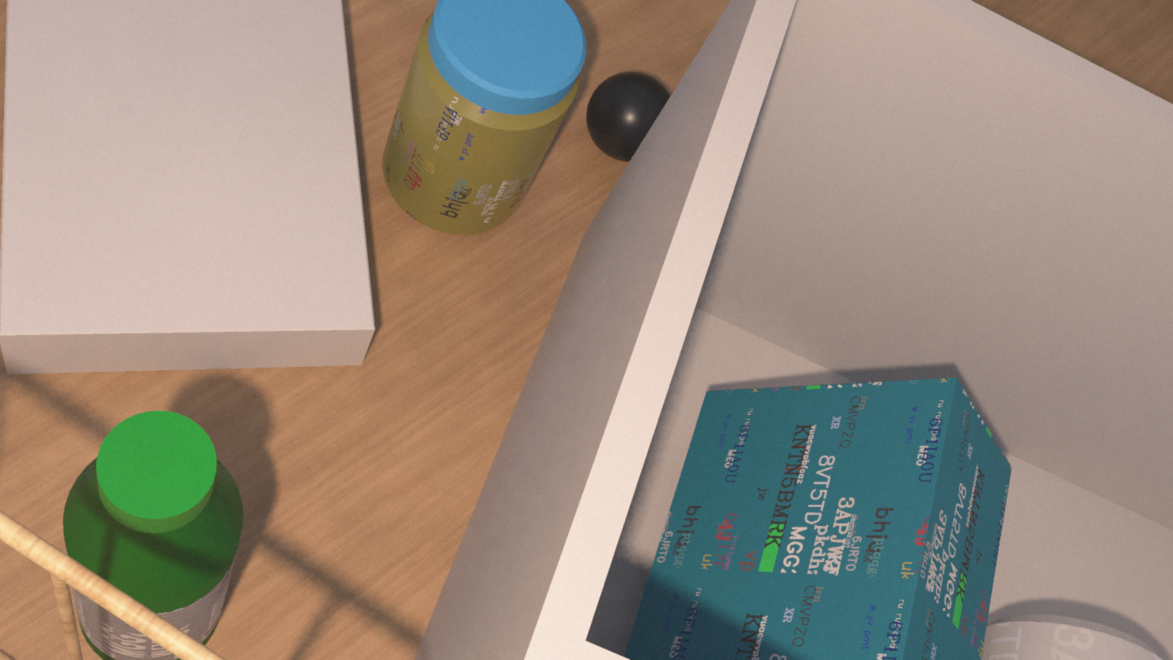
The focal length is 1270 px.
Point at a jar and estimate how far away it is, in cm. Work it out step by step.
Position in the image: (481, 109)
Edges: (403, 85), (556, 132)
Span in pixels = √((556 − 403)² + (132 − 85)²) = 160 px
Actual span ≈ 6.4 cm
Depth = focal length × actual span / span in pixels = 1270 × 6.4 / 160 = 50.8 cm
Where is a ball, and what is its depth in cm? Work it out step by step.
Position in the image: (624, 112)
Edges: (598, 147), (644, 73)
Span in pixels = √((644 − 598)² + (147 − 73)²) = 87 px
Actual span ≈ 4.0 cm
Depth = focal length × actual span / span in pixels = 1270 × 4.0 / 87 = 58.4 cm
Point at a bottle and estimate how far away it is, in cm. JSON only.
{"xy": [154, 531], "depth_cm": 33.7}
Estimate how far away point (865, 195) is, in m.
0.493
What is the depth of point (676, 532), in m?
0.494
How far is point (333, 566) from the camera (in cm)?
49.5
